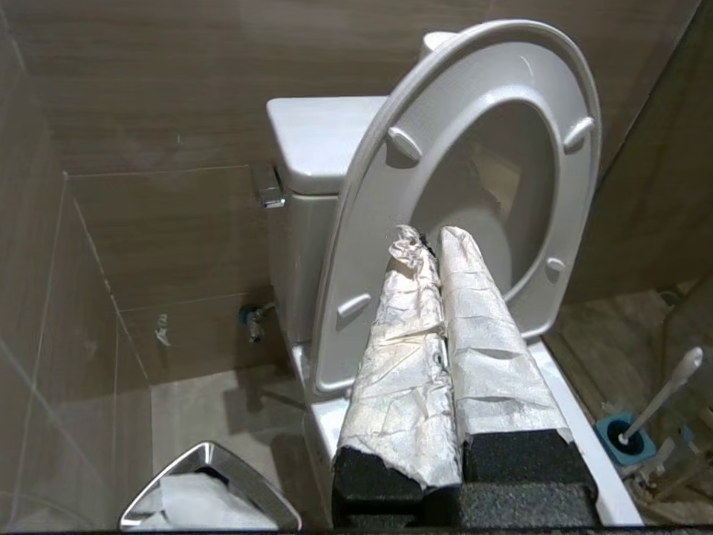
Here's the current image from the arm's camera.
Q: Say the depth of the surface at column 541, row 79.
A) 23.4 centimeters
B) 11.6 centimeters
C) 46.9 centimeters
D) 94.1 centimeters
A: C) 46.9 centimeters
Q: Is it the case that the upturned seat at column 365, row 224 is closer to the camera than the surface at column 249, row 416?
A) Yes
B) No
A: A) Yes
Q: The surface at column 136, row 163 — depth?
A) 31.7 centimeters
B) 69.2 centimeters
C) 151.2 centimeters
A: B) 69.2 centimeters
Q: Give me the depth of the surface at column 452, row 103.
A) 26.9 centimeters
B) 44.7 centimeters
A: B) 44.7 centimeters
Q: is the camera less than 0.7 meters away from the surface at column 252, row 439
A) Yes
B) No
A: B) No
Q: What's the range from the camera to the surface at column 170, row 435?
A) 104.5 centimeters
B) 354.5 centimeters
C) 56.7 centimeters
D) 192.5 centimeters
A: A) 104.5 centimeters
